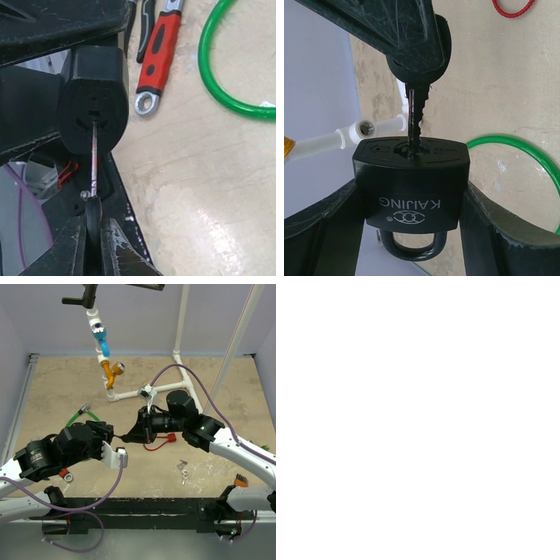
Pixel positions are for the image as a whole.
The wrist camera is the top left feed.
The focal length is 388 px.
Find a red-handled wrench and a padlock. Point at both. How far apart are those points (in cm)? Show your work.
Red-handled wrench: at (159, 49), depth ≈ 46.4 cm
Padlock: at (94, 108), depth ≈ 15.3 cm
Difference in the image plane ≈ 13.4 cm
Depth difference = 46.4 - 15.3 = 31.1 cm
Distance = √(difference in the image plane² + depth difference²) = √(13.4² + 31.1²) = 33.9 cm
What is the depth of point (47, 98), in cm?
19.7
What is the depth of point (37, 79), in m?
0.202
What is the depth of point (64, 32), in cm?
13.8
